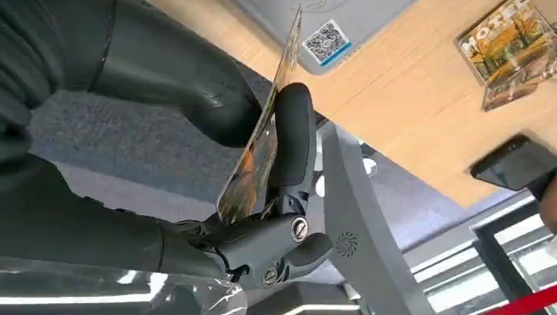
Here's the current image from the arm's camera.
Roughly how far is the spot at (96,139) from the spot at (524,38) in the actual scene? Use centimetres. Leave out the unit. 121.8
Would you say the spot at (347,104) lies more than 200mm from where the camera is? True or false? True
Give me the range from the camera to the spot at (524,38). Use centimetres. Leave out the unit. 27.7
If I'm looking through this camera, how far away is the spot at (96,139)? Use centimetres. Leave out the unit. 117.1
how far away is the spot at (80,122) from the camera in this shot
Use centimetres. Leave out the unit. 110.1
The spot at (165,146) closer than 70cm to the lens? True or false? False
